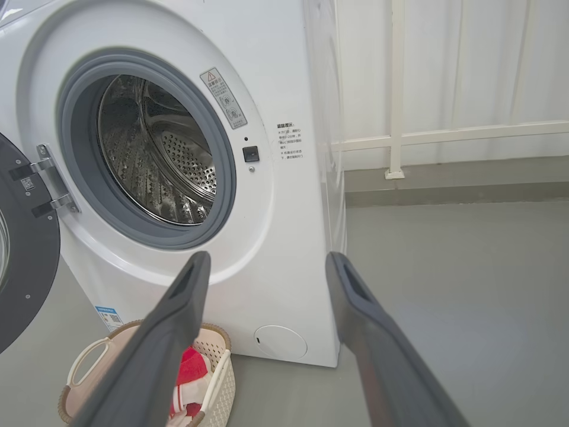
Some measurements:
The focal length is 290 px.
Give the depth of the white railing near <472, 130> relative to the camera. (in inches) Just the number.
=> 41.8
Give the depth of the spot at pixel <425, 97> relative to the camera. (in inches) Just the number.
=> 41.4
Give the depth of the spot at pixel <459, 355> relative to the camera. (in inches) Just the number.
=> 23.1
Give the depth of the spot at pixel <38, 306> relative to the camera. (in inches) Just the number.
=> 18.6
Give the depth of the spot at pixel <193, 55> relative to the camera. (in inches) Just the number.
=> 13.8
